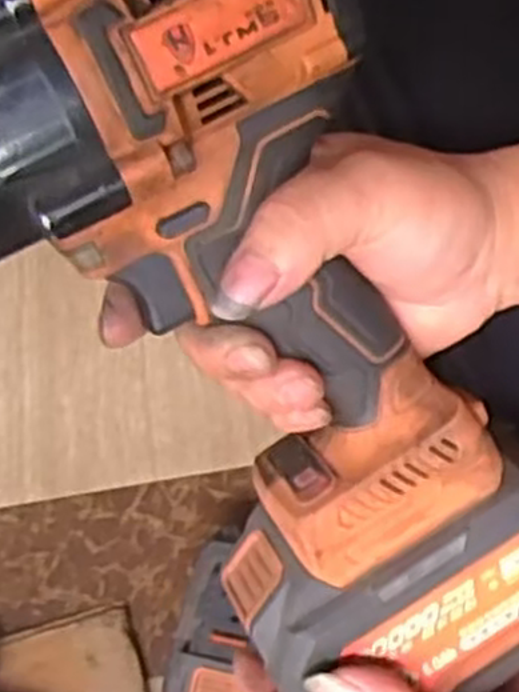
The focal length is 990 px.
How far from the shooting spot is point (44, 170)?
257mm

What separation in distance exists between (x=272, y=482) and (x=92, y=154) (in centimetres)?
13.7

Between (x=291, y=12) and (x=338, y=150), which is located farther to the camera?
(x=338, y=150)

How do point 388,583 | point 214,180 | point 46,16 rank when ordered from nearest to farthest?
point 46,16 < point 214,180 < point 388,583

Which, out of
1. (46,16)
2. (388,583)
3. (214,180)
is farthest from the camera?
(388,583)

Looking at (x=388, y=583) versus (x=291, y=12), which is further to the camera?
(x=388, y=583)

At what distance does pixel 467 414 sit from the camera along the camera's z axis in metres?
0.327

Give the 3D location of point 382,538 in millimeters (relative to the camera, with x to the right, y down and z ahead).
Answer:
(40, 63, 323)

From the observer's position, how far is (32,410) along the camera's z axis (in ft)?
2.701

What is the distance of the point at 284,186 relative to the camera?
28.9cm

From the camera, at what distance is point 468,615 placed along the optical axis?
33.6cm

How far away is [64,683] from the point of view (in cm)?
69.5

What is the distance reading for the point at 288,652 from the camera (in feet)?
1.055

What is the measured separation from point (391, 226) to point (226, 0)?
0.262 ft

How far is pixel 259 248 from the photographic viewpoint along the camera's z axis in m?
0.281

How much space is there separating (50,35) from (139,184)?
0.142 ft

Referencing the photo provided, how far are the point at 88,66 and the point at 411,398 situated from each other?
0.492ft

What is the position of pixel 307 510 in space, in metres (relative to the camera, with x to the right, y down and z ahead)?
(0.016, 0.053, 0.320)

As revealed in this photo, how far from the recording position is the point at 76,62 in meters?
0.250

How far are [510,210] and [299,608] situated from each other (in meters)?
0.148

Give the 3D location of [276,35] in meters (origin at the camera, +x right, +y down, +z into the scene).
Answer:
(0.005, -0.082, 0.261)

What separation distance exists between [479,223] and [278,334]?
7.2 centimetres
